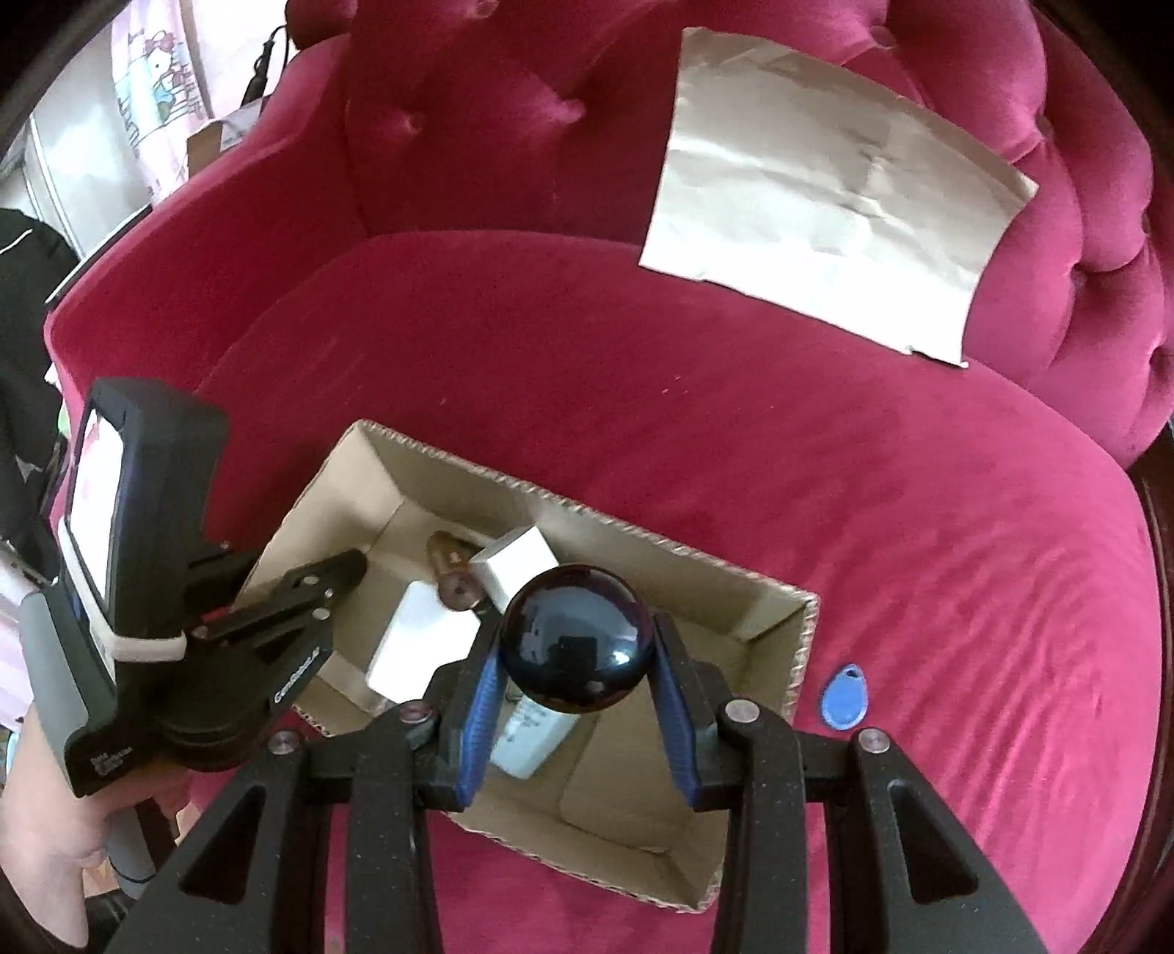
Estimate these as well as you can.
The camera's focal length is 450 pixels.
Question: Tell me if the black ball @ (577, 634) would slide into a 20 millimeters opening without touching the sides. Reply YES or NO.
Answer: NO

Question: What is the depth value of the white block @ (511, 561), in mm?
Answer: I'd estimate 184 millimeters.

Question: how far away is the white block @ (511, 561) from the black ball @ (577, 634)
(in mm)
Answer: ~92 millimeters

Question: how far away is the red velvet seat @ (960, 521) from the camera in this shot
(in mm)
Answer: Close to 219 millimeters.

